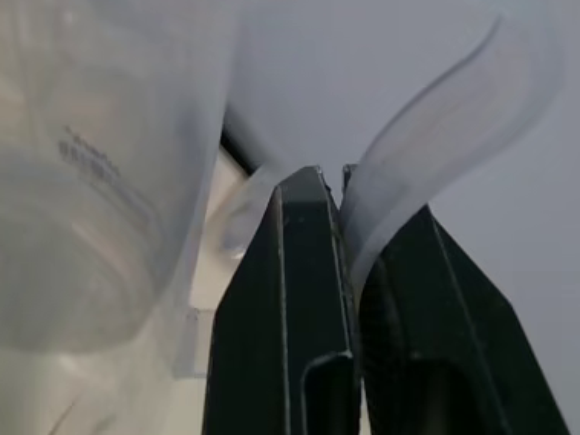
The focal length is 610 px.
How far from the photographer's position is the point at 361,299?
0.074m

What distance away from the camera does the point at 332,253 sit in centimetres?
6.8

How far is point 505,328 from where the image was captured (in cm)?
7.5

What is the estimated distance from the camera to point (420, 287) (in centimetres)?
6.6

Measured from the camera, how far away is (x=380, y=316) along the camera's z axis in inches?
2.61

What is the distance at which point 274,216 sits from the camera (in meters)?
0.077
